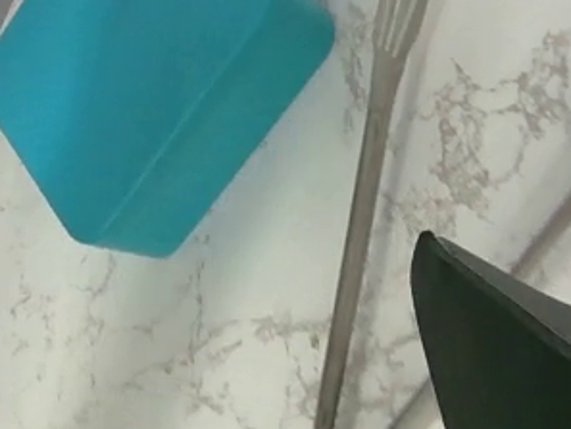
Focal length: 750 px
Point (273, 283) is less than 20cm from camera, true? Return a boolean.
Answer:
false
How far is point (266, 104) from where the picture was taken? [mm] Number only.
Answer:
413
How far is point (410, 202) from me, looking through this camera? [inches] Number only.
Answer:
15.0
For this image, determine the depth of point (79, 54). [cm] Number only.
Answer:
43.7
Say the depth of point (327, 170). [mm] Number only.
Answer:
409
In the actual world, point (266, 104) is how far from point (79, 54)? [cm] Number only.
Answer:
12.0
